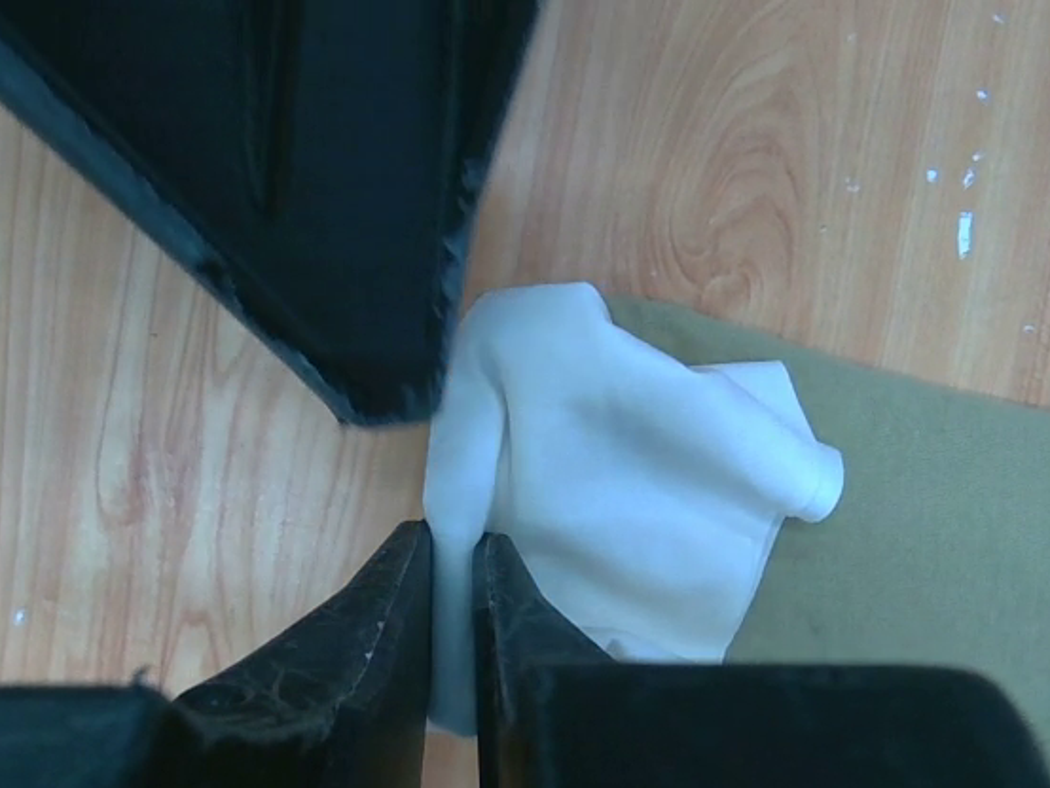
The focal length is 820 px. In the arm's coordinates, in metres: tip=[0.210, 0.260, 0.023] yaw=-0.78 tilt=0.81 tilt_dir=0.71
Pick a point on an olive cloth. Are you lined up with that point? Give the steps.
Olive cloth: pixel (1018, 512)
Where the gripper would land if lowered vertically: (452, 537)
Offset right in the picture ≈ 0.115 m
Offset up in the picture ≈ 0.003 m
Picture right, in the arm's axes = (cos(yaw), sin(yaw)) = (cos(-0.78), sin(-0.78)) = (0.711, -0.703)
Picture up, in the arm's axes = (-sin(yaw), cos(yaw)) = (0.703, 0.711)
Move = offset right × picture right + offset up × picture up = 0.115 × (0.711, -0.703) + 0.003 × (0.703, 0.711) = (0.084, -0.079) m
New position = tip + move = (0.210, 0.260) + (0.084, -0.079) = (0.294, 0.181) m
Length of the move = √(0.084² + (-0.079)²) = 0.115 m
Lined up (within 0.02 m)? 0.115 ≥ 0.02, so no
